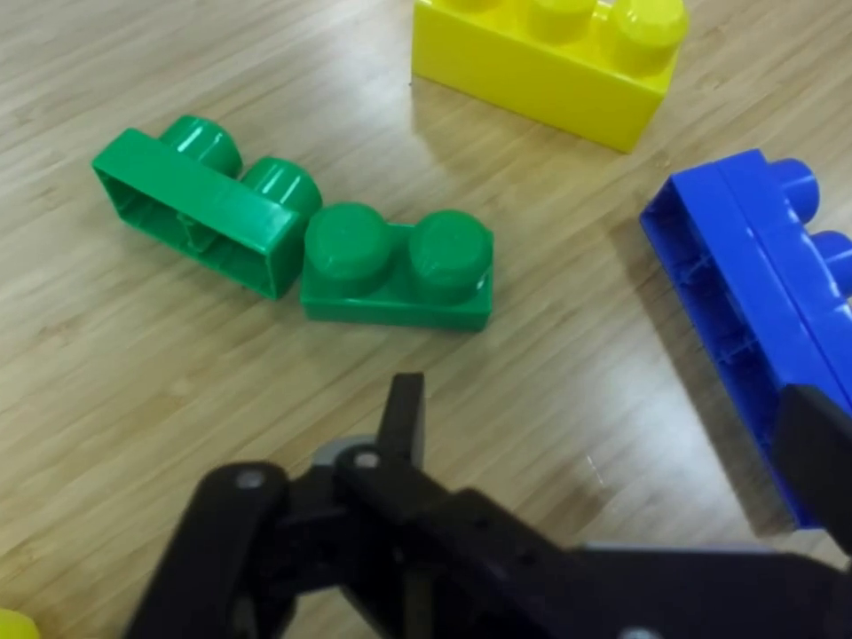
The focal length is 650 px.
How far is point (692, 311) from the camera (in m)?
0.234
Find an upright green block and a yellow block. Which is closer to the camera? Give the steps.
Upright green block: pixel (399, 305), depth ~ 20.7 cm
Yellow block: pixel (532, 71), depth ~ 23.6 cm
Comparison: 20.7 < 23.6
Closer to the camera: upright green block
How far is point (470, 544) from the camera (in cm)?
8.6
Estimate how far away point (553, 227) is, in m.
0.244
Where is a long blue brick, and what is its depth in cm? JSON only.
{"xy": [763, 293], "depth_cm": 21.0}
